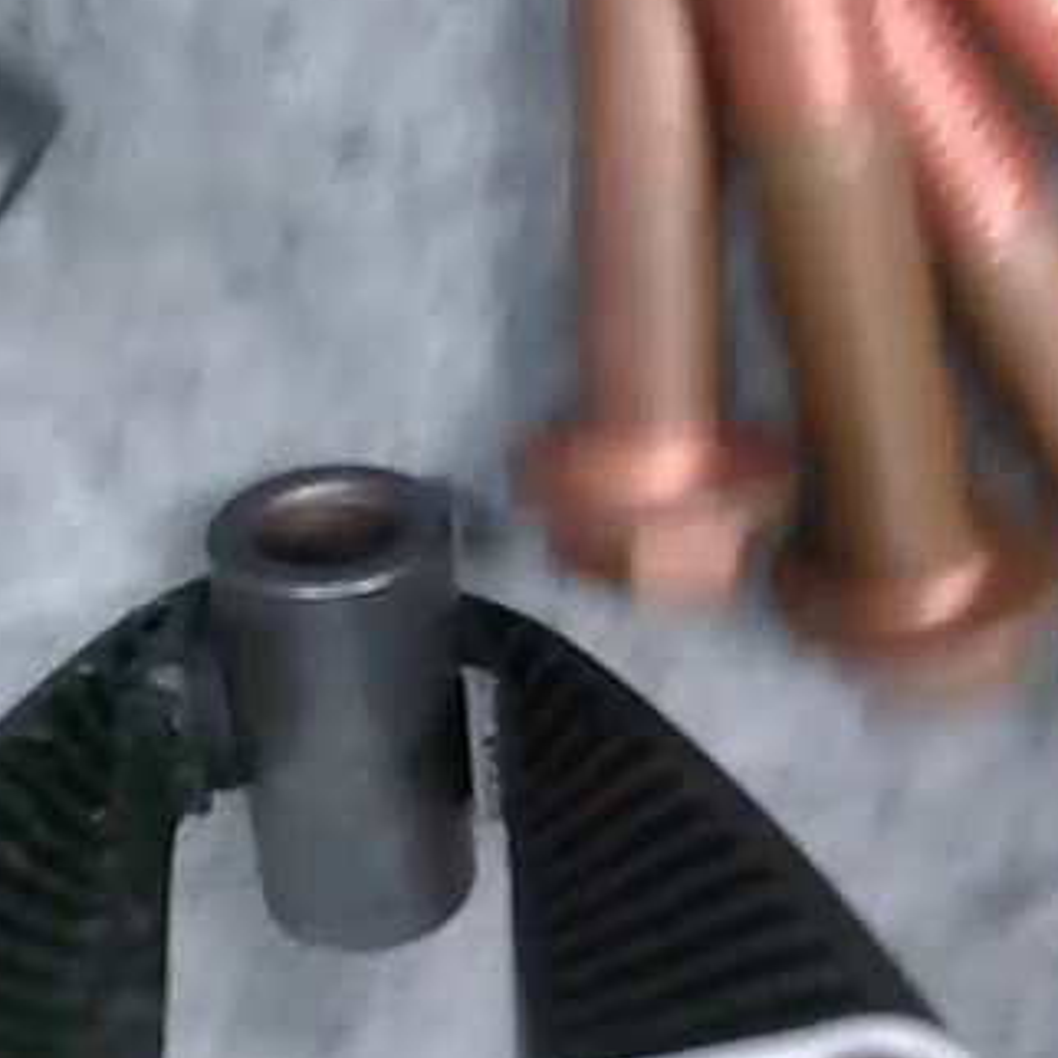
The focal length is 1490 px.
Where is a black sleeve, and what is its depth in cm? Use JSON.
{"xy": [343, 767], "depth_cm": 11.3}
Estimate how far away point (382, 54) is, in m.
0.108
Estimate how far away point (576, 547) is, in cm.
11.5
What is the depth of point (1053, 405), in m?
0.114
